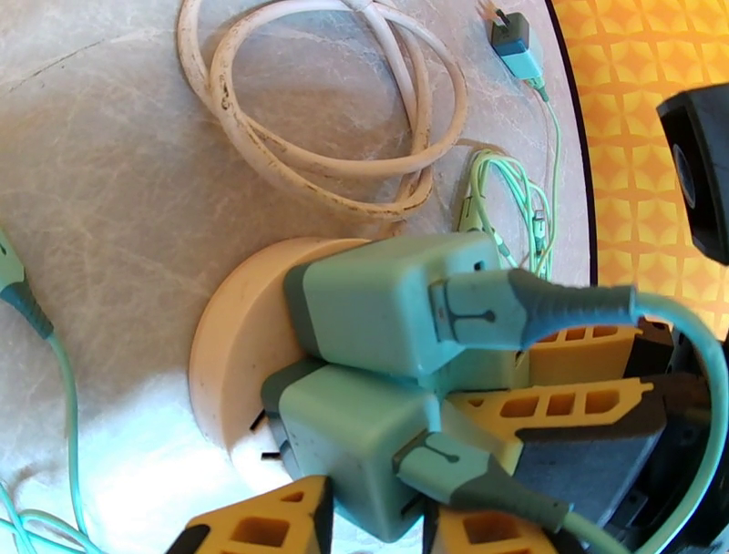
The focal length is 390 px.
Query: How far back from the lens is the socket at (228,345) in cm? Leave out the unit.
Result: 9.9
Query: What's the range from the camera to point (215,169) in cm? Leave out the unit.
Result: 11.6
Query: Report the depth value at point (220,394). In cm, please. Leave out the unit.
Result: 9.7
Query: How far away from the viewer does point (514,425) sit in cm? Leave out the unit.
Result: 8.6
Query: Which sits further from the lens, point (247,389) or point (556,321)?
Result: point (247,389)
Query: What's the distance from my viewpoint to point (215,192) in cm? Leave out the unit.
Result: 11.7
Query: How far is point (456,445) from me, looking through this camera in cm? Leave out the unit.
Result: 7.7
